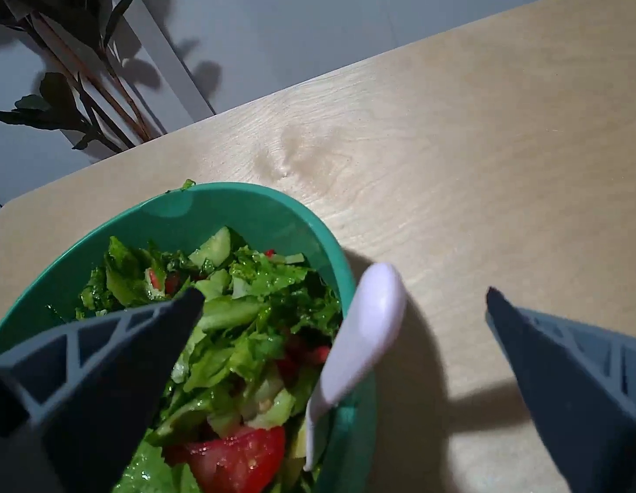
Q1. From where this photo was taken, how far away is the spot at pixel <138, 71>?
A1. Roughly 137.8 centimetres from the viewpoint.

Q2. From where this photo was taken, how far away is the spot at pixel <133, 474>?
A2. Roughly 17.0 centimetres from the viewpoint.

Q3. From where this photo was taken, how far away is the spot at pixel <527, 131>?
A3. Roughly 28.7 centimetres from the viewpoint.

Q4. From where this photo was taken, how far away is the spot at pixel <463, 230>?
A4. Roughly 26.1 centimetres from the viewpoint.

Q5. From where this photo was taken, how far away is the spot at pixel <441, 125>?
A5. Roughly 32.7 centimetres from the viewpoint.

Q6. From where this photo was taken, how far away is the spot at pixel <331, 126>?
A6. Roughly 38.5 centimetres from the viewpoint.

